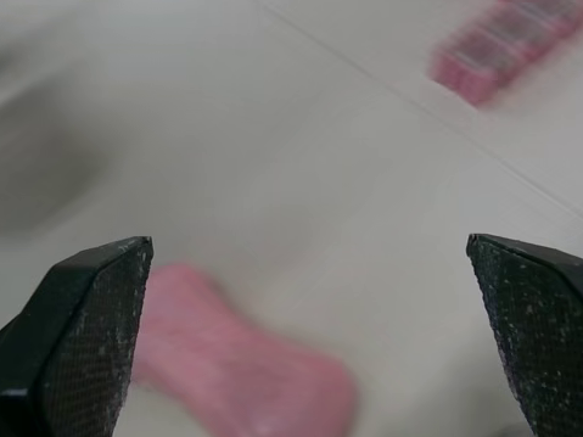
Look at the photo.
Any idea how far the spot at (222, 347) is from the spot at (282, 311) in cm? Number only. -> 3.4
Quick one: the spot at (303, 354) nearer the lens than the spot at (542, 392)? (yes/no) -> no
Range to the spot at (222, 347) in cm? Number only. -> 15.3
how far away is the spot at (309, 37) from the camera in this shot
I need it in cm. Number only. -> 28.0
